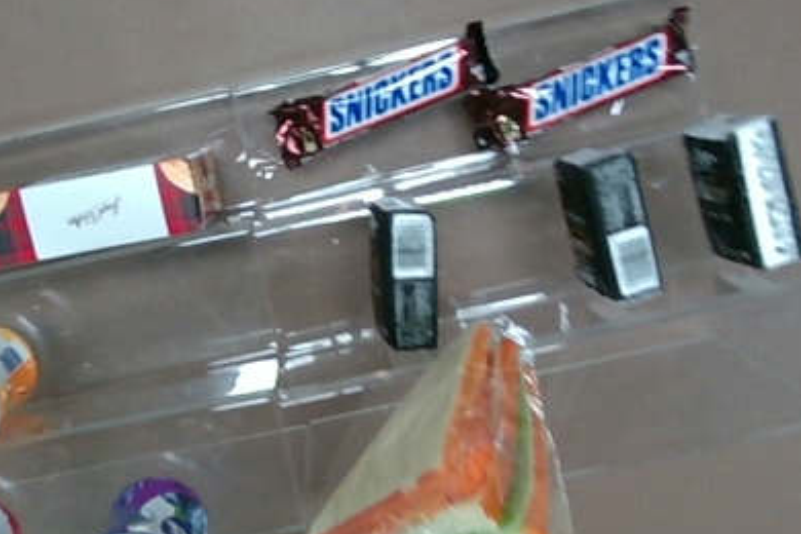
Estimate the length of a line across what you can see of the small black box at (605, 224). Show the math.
Actual span ≈ 4.0 cm
Edges: (570, 232), (646, 215)
Span in pixels = √((646 − 570)² + (232 − 215)²) = 78 px
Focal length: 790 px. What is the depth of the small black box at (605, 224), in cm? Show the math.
Distance from the camera = focal length × actual span / span in pixels = 790 × 4.0 / 78 = 40.5 cm
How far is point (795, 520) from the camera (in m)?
0.576
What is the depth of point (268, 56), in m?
0.512
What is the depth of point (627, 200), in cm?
38.9
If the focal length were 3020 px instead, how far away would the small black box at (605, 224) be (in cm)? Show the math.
Distance from the camera = focal length × actual span / span in pixels = 3020 × 4.0 / 78 = 154.9 cm
